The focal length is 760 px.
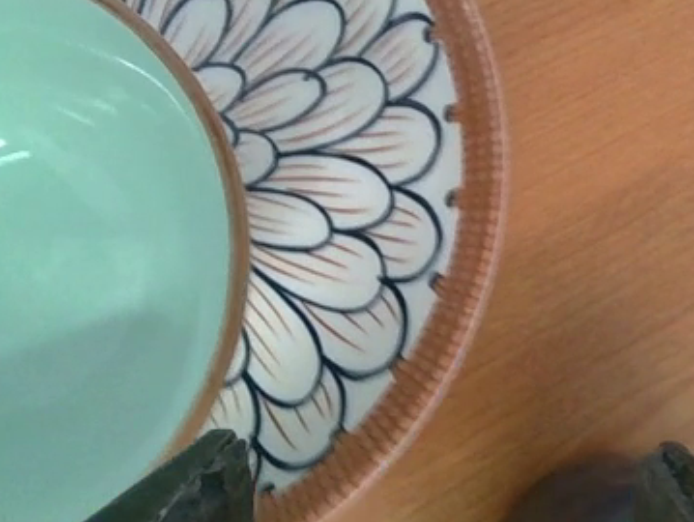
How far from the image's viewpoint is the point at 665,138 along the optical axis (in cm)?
24.4

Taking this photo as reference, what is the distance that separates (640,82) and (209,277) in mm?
174

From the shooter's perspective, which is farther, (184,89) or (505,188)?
(505,188)

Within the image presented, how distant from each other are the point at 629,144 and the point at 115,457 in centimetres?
18.4

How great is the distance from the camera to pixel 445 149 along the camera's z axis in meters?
0.18

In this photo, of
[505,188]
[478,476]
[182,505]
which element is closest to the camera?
[182,505]

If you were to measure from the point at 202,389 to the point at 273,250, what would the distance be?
0.222 ft

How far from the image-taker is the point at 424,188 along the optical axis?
18.9cm

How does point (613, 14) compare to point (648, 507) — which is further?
point (613, 14)

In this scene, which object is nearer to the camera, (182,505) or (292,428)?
(182,505)

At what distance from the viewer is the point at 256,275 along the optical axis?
202 millimetres

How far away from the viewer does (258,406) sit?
0.640ft

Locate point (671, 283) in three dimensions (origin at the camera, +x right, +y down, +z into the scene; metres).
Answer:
(0.107, 0.008, 0.239)

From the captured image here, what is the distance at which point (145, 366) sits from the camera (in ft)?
0.51

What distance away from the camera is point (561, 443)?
23.6 centimetres

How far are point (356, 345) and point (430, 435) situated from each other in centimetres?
6.4

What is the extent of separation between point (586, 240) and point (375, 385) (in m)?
0.10

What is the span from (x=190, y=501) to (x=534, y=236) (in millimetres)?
187

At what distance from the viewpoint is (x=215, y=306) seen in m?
0.14

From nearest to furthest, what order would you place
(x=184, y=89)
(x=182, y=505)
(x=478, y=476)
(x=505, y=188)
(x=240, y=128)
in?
(x=182, y=505) → (x=184, y=89) → (x=505, y=188) → (x=240, y=128) → (x=478, y=476)

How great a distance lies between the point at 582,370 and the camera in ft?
0.78

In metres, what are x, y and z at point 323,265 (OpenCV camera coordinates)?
(-0.006, 0.001, 0.201)

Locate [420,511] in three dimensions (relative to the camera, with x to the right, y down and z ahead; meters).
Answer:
(0.023, 0.077, 0.237)
